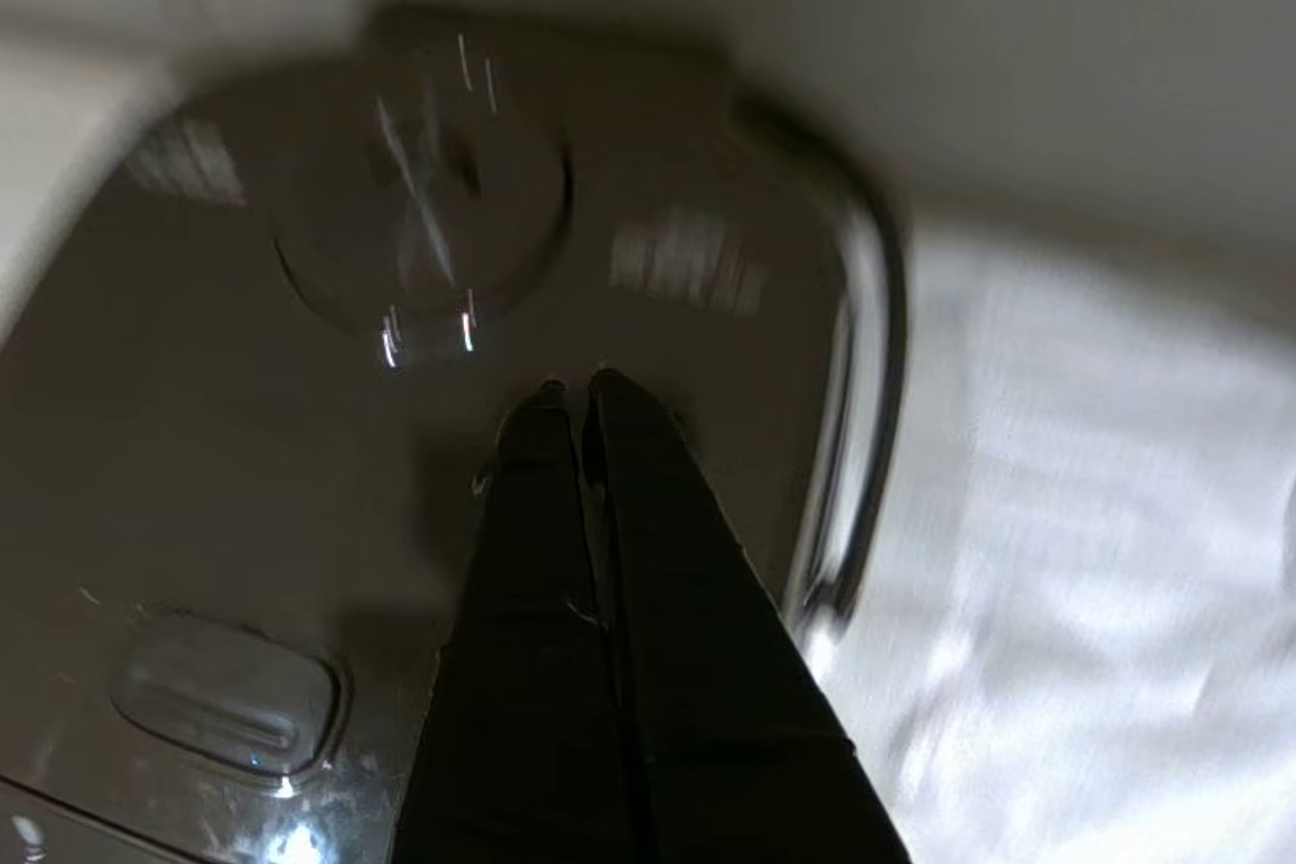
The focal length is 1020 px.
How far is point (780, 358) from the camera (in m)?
0.26
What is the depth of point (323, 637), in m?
0.25
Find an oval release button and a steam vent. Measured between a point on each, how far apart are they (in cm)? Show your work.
Oval release button: at (231, 694), depth ≈ 24.6 cm
Steam vent: at (428, 200), depth ≈ 28.7 cm
Offset across the image ≈ 13.7 cm
Depth offset = 28.7 - 24.6 = 4.1 cm
Total distance = √(offset across the image² + depth offset²) = √(13.7² + 4.1²) = 14.3 cm
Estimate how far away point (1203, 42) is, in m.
0.36
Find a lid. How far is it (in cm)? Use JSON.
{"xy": [207, 439], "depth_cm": 27.3}
